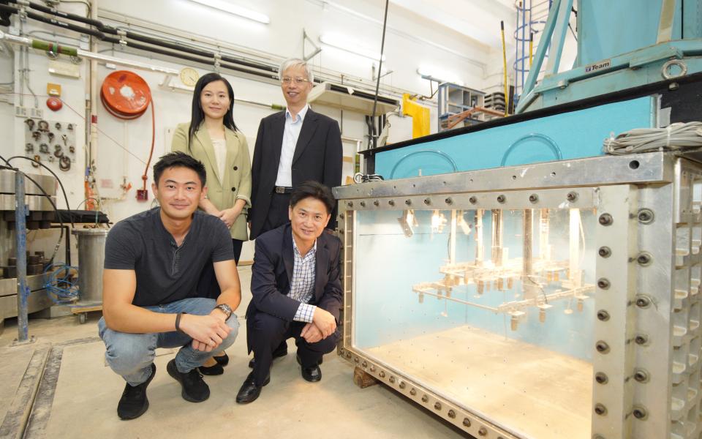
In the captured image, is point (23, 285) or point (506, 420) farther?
point (23, 285)

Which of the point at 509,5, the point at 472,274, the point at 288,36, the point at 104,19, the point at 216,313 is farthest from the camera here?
the point at 509,5

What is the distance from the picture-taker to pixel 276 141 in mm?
1681

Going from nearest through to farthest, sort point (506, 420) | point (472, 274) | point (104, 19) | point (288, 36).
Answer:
1. point (506, 420)
2. point (472, 274)
3. point (104, 19)
4. point (288, 36)

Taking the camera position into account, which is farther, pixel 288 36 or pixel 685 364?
pixel 288 36

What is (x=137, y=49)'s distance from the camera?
3.57 m

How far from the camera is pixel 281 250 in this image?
139 centimetres

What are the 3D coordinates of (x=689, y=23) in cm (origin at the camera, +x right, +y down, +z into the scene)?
(123, -71, 132)

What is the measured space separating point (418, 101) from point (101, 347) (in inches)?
206

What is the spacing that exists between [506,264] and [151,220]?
137 centimetres

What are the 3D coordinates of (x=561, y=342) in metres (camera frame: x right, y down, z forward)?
(0.91, 0.53, 1.56)

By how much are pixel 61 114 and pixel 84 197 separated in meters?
0.75

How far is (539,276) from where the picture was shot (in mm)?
1410

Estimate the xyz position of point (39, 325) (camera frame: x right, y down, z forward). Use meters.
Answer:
(-1.96, 0.66, 2.28)

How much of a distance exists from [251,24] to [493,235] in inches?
158

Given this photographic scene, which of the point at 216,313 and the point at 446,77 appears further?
the point at 446,77

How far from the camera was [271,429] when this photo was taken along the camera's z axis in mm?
1157

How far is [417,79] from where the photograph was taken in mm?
5758

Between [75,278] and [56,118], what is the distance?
150cm

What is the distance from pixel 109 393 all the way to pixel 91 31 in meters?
3.21

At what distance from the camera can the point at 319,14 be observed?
4.73m

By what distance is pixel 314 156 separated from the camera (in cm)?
168

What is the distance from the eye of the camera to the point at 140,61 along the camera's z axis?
3621mm
